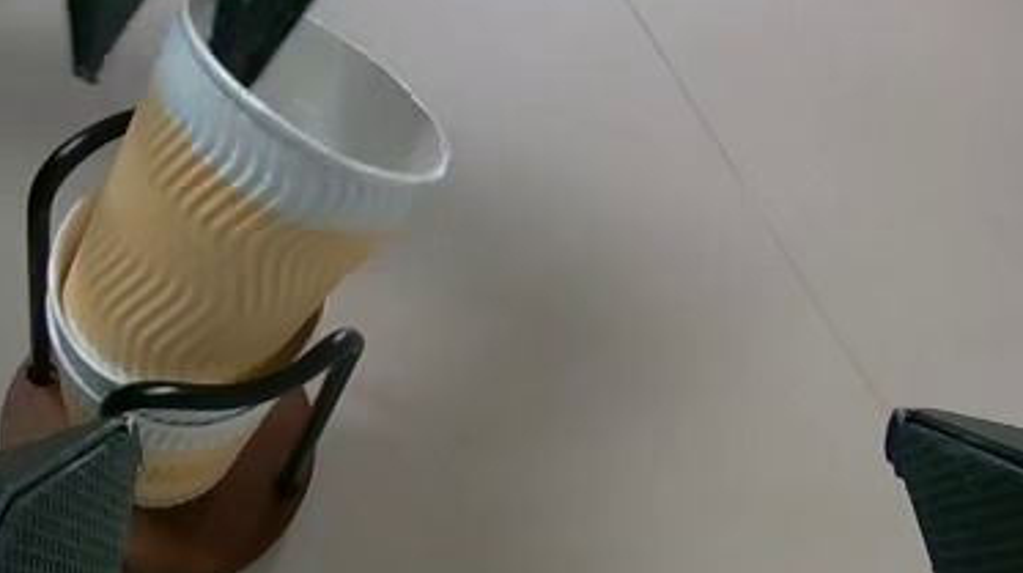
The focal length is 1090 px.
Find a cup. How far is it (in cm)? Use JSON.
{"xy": [242, 201], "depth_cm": 23.0}
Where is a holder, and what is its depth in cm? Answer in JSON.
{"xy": [207, 538], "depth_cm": 34.7}
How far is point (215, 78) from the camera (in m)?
0.223
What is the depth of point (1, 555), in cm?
7.3
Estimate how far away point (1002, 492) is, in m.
0.085
